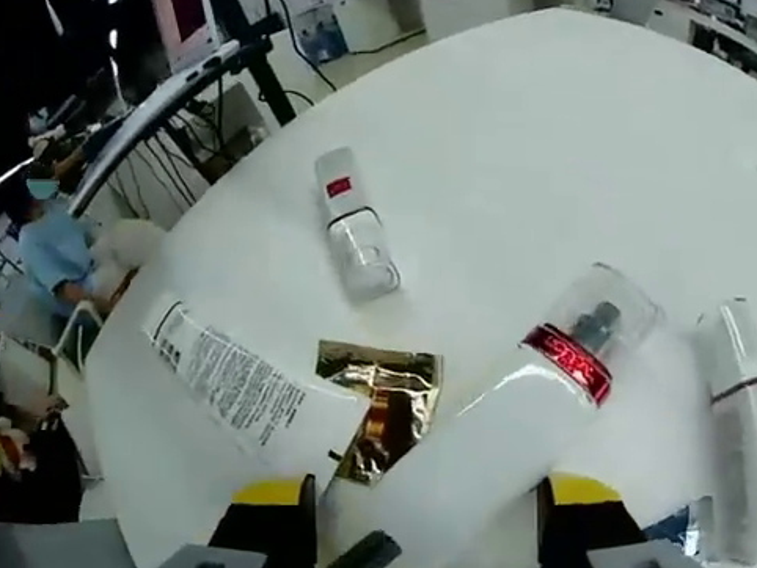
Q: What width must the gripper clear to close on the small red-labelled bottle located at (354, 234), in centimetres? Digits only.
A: 3.0
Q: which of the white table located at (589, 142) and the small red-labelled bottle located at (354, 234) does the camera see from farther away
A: white table
